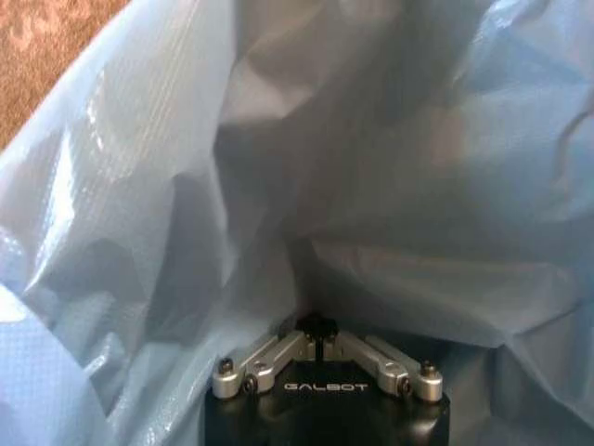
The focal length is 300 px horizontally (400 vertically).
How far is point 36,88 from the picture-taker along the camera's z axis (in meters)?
0.343

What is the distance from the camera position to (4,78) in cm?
34.2

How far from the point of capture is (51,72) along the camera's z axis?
0.348 m

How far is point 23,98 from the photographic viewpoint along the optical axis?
1.112ft

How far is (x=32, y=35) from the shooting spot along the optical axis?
356 mm

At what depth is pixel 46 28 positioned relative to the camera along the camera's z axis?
14.17 inches

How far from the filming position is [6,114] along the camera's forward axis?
0.334 meters

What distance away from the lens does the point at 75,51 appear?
0.357 metres

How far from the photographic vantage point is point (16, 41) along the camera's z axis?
1.157ft
